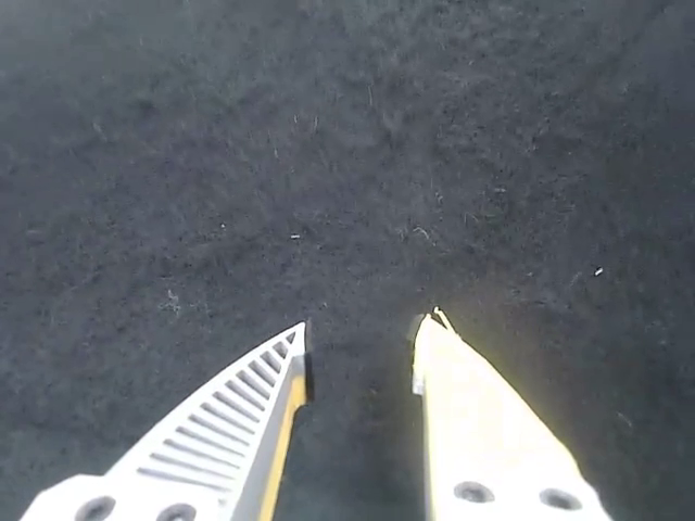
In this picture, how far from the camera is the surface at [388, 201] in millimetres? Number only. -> 192
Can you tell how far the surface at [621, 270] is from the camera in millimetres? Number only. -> 188
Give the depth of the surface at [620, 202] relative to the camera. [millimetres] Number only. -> 199
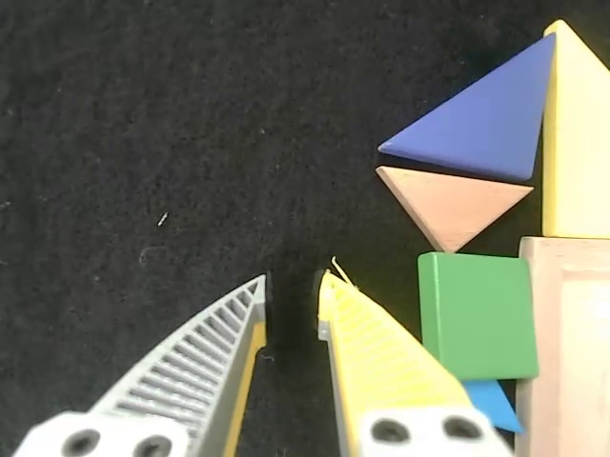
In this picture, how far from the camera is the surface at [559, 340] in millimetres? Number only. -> 133
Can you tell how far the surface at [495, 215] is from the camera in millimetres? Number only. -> 135
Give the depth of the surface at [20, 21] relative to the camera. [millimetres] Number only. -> 136
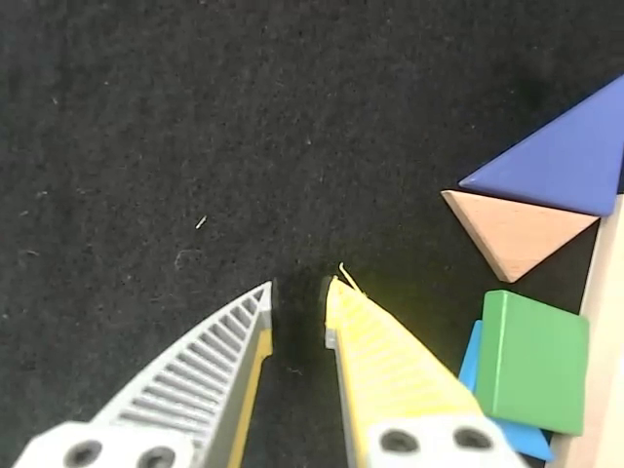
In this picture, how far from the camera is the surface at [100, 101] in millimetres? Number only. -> 135
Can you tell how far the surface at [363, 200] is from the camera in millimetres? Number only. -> 139
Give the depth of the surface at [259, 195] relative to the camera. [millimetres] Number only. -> 137
